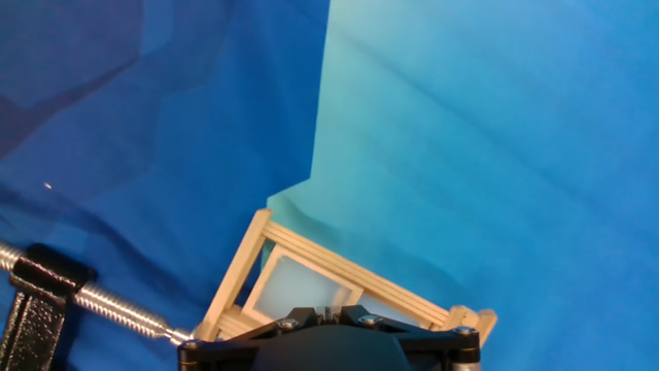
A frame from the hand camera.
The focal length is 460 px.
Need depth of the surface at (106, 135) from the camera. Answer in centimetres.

27.6 cm

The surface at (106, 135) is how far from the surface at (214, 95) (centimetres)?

6.9 cm

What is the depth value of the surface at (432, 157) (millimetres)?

269 mm

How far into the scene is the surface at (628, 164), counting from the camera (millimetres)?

263 mm

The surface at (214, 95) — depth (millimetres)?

269 mm

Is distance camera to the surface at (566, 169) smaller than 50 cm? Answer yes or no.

yes

